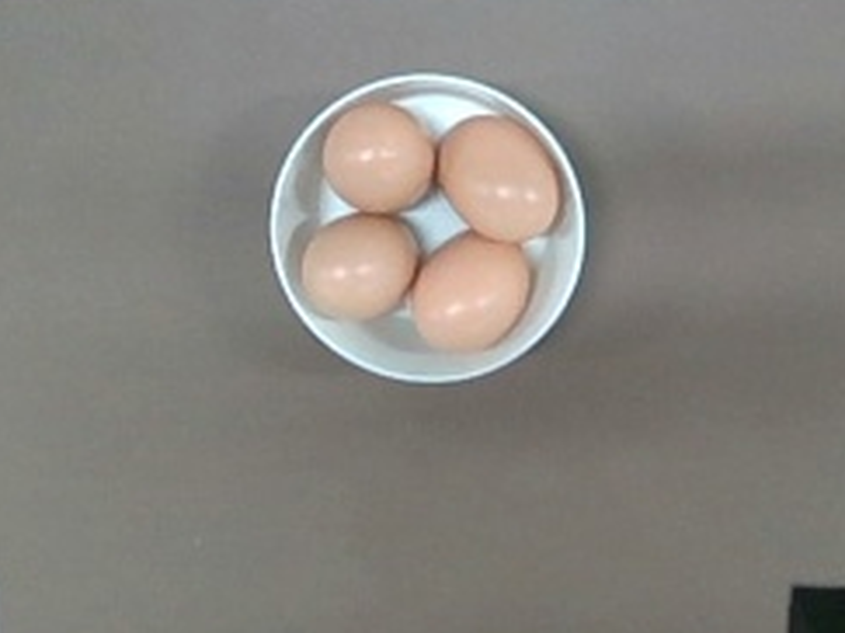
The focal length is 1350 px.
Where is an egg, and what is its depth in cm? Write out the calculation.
Location: (495, 168)
Edge pixels: (452, 131), (548, 227)
Size in the image = sqrt((548 - 452)^2 + (227 - 131)^2) = 136 px
Physical size: about 5.2 cm
Depth = focal length * physical size / size in the image = 1350 * 5.2 / 136 = 51.6 cm
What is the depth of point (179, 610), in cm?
58.2
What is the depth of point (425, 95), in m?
0.538
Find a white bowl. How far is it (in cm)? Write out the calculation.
Location: (439, 99)
Edge pixels: (269, 227), (582, 227)
Size in the image = 582 - 269 = 313 px
Physical size: about 12.0 cm
Depth = focal length * physical size / size in the image = 1350 * 12.0 / 313 = 51.8 cm
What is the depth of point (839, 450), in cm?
56.3
